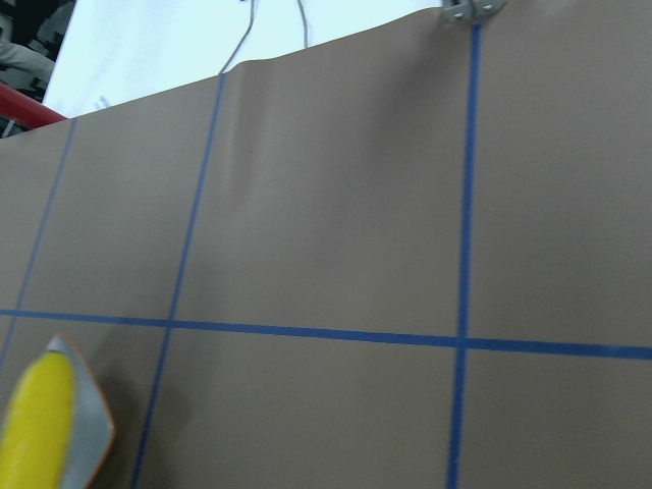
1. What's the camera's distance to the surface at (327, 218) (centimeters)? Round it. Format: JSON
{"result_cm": 56}
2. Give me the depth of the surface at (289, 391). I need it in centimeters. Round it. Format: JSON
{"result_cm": 51}
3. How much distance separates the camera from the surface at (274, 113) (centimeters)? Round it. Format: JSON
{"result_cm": 66}
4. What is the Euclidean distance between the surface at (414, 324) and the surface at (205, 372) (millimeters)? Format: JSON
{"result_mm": 276}
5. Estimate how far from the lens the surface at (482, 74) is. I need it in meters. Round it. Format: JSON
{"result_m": 0.50}
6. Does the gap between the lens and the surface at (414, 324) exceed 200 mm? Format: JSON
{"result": true}
